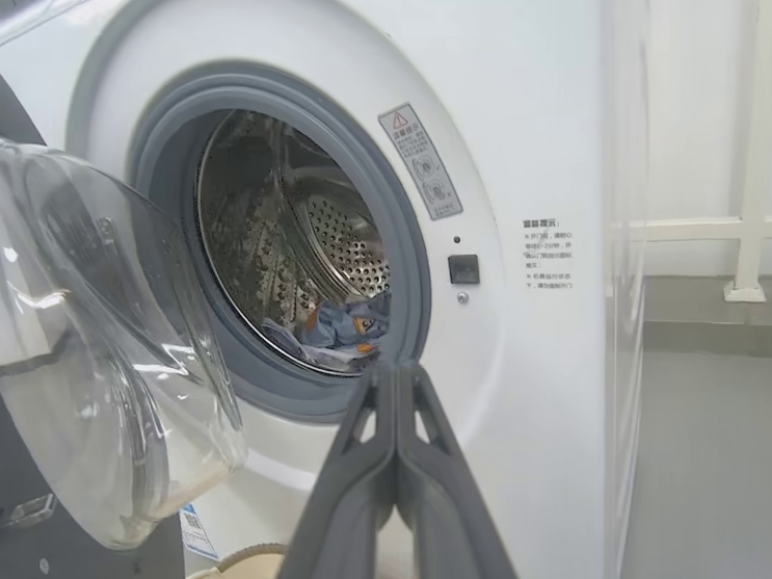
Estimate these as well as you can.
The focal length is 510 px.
Need to know the nearer one: the white railing or the printed notice at x=549, y=239.
printed notice
Tell me how wide the printed notice at x=549, y=239 is. I need it in mm.
32
Give me the longest visible dimension of the printed notice at x=549, y=239. I need it in mm.
48
